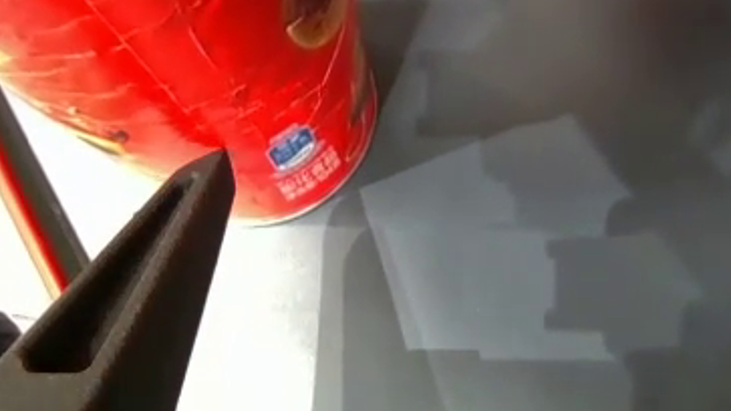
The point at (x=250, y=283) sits 18.1 cm from the camera.
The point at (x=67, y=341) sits 8.6 cm from the camera.
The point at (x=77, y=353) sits 8.7 cm from the camera.
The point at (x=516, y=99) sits 18.8 cm from the camera.
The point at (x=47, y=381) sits 7.8 cm from the camera.
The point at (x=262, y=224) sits 18.2 cm from the camera.
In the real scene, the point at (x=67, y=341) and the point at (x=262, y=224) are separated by 9.6 cm, point to point.
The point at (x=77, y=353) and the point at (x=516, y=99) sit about 13.8 cm from each other.
